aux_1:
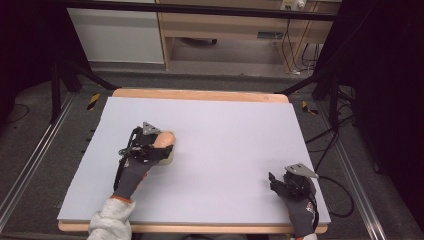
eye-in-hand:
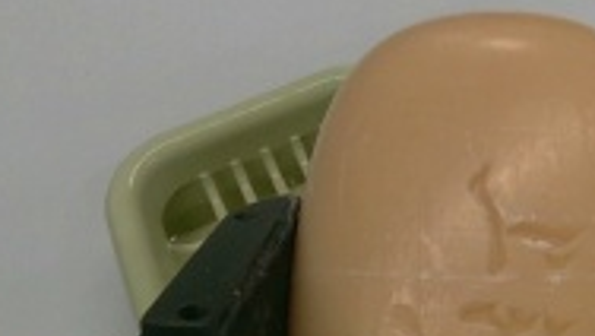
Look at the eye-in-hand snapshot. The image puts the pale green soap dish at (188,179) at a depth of 191 mm.
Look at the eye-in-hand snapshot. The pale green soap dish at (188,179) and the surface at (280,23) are 81 mm apart.
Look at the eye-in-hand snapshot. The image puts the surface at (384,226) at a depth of 78 mm.
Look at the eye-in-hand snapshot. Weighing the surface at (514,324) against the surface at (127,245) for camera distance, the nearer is the surface at (514,324).
